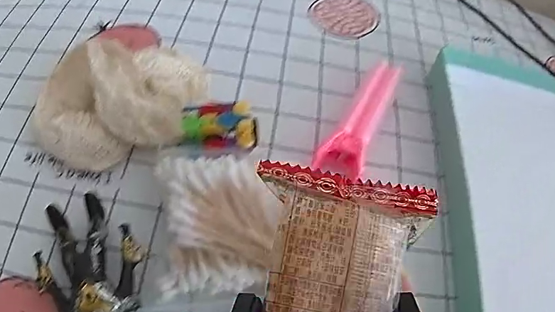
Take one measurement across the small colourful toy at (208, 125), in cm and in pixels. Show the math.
Actual size ≈ 4.4 cm
Opposite edges: (181, 125), (257, 125)
Size in pixels = 257 - 181 = 76 px
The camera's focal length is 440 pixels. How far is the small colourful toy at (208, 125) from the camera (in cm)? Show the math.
Depth = focal length × actual size / size in pixels = 440 × 4.4 / 76 = 25.5 cm
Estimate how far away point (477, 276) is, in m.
0.229
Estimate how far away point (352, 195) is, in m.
0.116
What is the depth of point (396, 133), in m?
0.311
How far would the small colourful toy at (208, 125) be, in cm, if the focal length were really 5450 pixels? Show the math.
Depth = focal length × actual size / size in pixels = 5450 × 4.4 / 76 = 315.5 cm
